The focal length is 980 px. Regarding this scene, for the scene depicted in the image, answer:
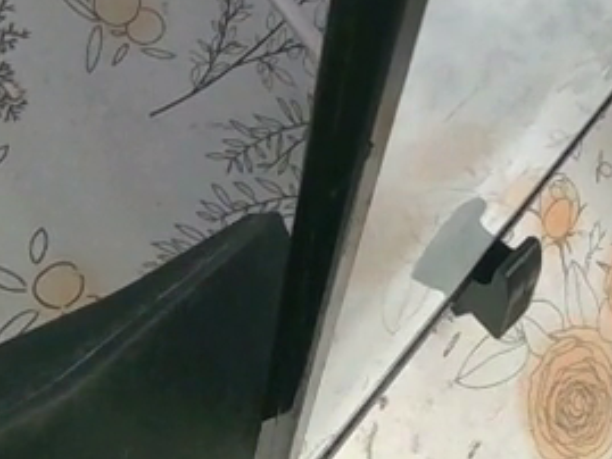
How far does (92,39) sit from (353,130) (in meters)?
0.14

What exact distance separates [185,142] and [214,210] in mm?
17

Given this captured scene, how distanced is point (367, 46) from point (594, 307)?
0.21m

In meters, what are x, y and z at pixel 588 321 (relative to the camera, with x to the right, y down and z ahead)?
(0.082, 0.028, 0.284)

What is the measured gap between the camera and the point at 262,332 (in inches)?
5.59

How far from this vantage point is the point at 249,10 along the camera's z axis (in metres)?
0.24

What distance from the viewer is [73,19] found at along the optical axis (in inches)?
8.70

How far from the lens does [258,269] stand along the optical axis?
14.0 cm

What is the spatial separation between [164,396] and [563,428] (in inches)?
7.53

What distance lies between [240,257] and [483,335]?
0.480 ft

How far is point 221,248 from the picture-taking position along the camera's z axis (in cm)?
13.0

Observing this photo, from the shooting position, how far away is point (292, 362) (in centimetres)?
13.7

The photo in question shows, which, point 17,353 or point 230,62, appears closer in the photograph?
point 17,353

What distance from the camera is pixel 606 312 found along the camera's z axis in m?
0.29

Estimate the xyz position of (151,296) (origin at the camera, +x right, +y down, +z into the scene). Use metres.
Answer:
(-0.016, 0.007, 0.116)

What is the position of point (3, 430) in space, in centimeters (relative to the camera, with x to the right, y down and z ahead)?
(-2.1, 1.4, 8.2)

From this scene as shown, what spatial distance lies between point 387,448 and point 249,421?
118mm

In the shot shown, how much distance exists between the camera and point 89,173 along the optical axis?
0.22 m

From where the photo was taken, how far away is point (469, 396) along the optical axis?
10.35 inches
